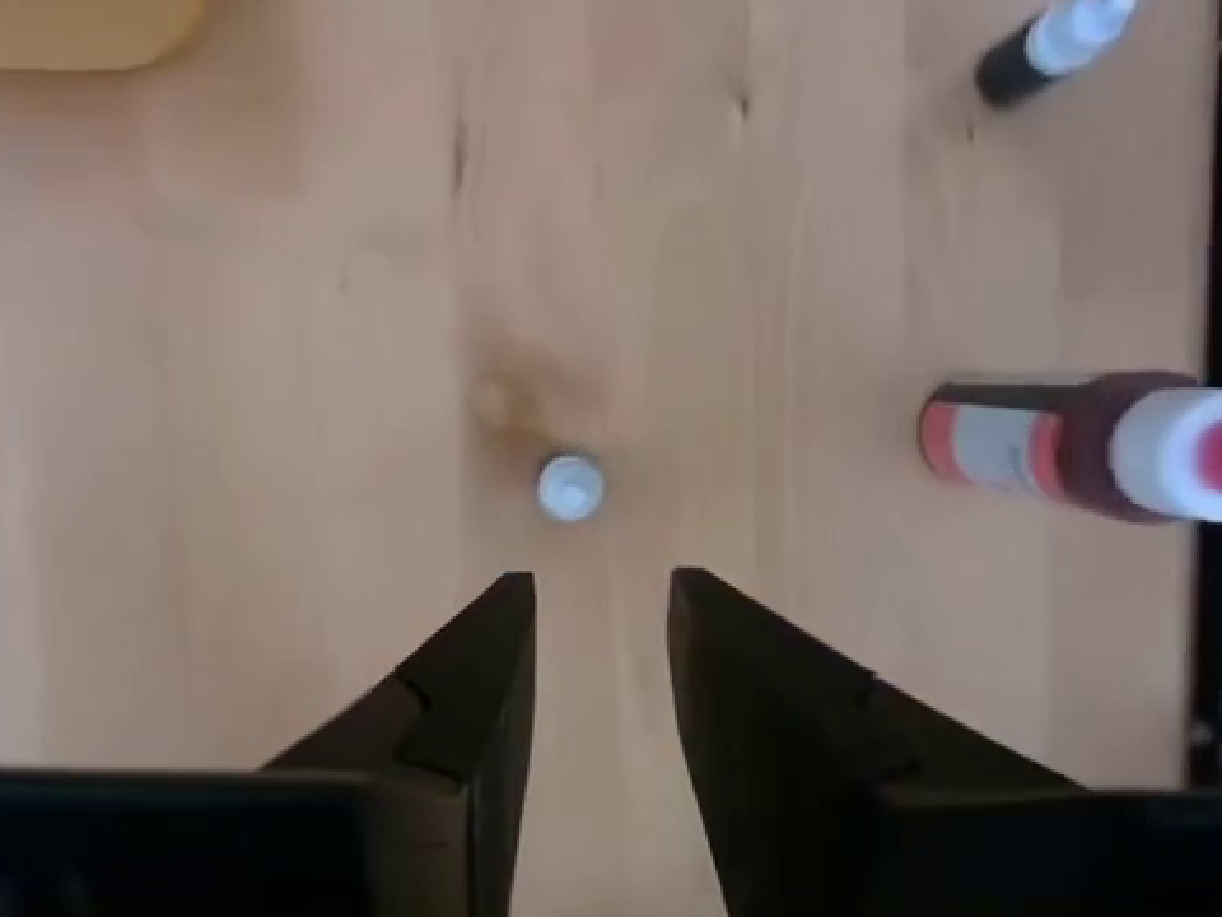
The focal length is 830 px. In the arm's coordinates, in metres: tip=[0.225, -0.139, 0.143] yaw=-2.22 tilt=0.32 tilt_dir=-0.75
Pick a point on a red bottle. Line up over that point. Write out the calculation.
Red bottle: at (1106, 447)
Going straight down, the gripper lands at: (520, 511)
Error right in the image ≈ 0.124 m
Error up in the image ≈ 0.020 m
Image right, in the arm's axes = (cos(yaw), sin(yaw)) = (cos(-2.22), sin(-2.22)) = (-0.605, -0.797)
Image up, in the arm's axes = (-sin(yaw), cos(yaw)) = (0.797, -0.605)
Move = error right × image right + error up × image up = 0.124 × (-0.605, -0.797) + 0.020 × (0.797, -0.605) = (-0.059, -0.111) m
Target = tip + move = (0.225, -0.139) + (-0.059, -0.111) = (0.166, -0.250) m
Length of the move = √((-0.059)² + (-0.111)²) = 0.126 m
Already lined up (within 0.02 m)? 0.126 ≥ 0.02, so no
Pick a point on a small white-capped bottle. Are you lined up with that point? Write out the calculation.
Small white-capped bottle: at (568, 487)
Going straight down, the gripper lands at: (520, 511)
Error right in the image ≈ 0.012 m
Error up in the image ≈ 0.009 m
Image right, in the arm's axes = (cos(yaw), sin(yaw)) = (cos(-2.22), sin(-2.22)) = (-0.605, -0.797)
Image up, in the arm's axes = (-sin(yaw), cos(yaw)) = (0.797, -0.605)
Move = error right × image right + error up × image up = 0.012 × (-0.605, -0.797) + 0.009 × (0.797, -0.605) = (0.000, -0.015) m
Target = tip + move = (0.225, -0.139) + (0.000, -0.015) = (0.225, -0.154) m
Length of the move = √(0.000² + (-0.015)²) = 0.015 m
Lined up (within 0.02 m)? 0.015 < 0.02, so yes
